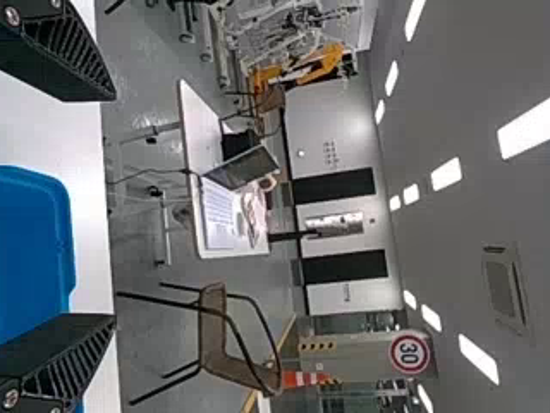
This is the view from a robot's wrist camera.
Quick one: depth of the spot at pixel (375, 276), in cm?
around 855.4 centimetres

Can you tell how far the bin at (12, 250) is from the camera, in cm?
around 38.1 centimetres

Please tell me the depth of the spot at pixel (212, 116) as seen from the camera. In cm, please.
around 151.4 centimetres

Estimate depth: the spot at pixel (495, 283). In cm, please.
around 399.9 centimetres

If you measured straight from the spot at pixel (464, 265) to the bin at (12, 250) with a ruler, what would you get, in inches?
around 209.0 inches

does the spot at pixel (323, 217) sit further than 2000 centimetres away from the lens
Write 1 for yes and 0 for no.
0

